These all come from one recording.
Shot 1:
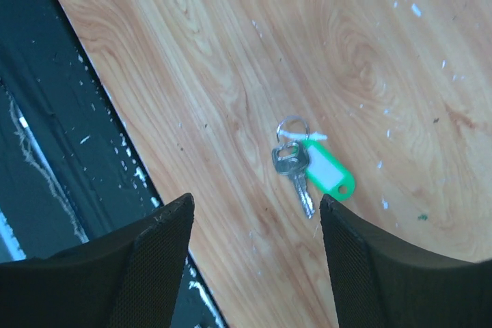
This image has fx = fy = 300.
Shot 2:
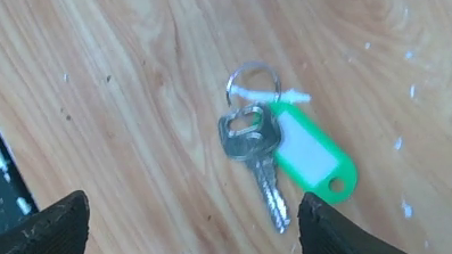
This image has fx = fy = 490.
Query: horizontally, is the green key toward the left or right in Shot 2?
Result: right
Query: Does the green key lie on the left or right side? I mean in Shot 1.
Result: right
